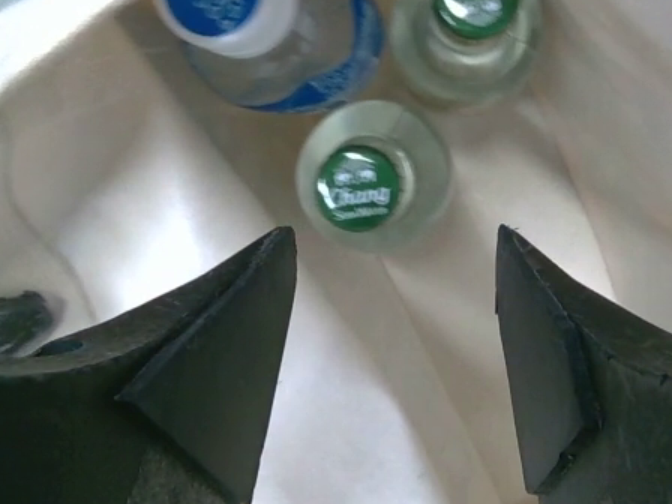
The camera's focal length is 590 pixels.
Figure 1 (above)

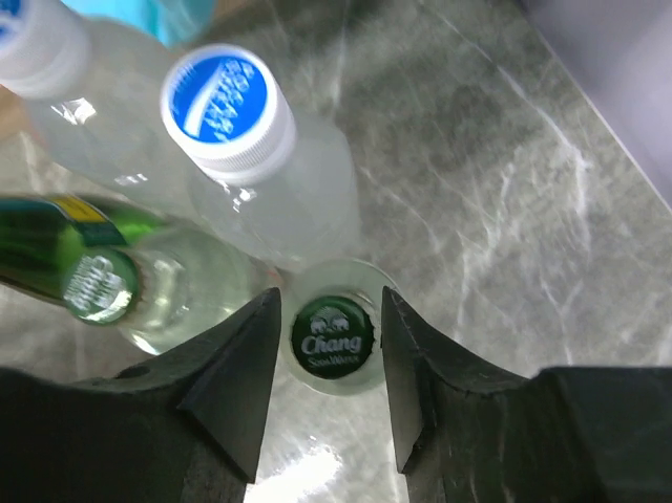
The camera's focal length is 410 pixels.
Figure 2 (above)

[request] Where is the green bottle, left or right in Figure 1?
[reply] right
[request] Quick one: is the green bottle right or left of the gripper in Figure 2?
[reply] left
